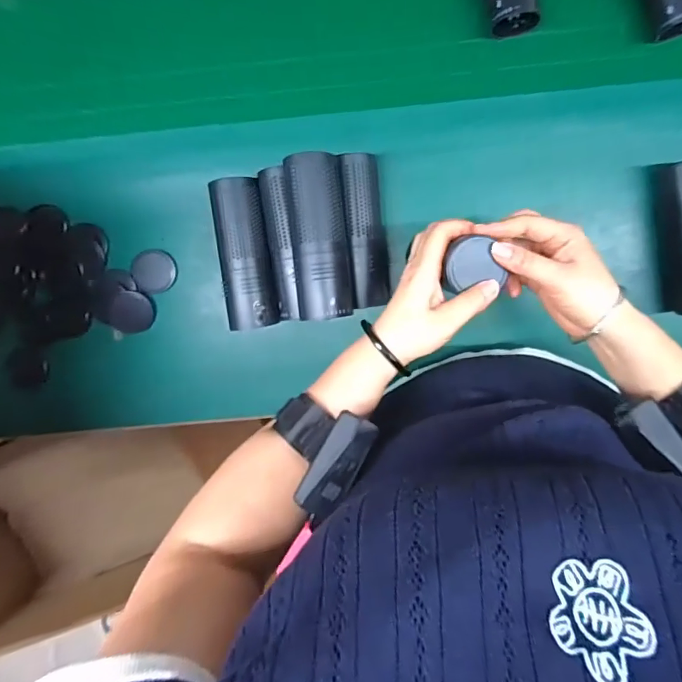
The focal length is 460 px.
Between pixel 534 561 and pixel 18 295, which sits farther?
pixel 18 295

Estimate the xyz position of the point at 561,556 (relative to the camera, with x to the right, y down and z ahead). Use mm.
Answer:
(88, 83, 186)

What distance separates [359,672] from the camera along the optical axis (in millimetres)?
171

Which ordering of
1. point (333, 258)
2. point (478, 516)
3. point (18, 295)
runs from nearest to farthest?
1. point (478, 516)
2. point (333, 258)
3. point (18, 295)

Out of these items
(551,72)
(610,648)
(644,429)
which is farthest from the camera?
(551,72)

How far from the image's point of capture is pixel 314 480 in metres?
0.335

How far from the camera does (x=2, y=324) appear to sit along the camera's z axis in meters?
0.600

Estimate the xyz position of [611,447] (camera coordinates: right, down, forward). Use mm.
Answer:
(180, 69, 300)

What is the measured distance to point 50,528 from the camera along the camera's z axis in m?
1.321

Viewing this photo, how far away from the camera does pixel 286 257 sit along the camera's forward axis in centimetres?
50.0

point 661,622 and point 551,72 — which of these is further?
point 551,72

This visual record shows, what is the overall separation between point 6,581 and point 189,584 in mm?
1270

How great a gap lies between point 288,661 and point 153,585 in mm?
183

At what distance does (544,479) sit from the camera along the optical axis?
0.211 meters

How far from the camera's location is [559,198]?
501 mm

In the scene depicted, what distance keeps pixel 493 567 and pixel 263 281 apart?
15.56 inches

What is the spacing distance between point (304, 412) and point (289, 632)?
18.8cm

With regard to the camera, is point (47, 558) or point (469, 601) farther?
point (47, 558)

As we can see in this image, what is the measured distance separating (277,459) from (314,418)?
3.8cm

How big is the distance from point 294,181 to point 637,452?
36.8cm

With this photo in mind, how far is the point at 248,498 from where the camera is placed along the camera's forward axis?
0.348 m

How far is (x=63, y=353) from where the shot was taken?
0.609 metres

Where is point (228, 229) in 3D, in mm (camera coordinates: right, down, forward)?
(-119, -125, 510)
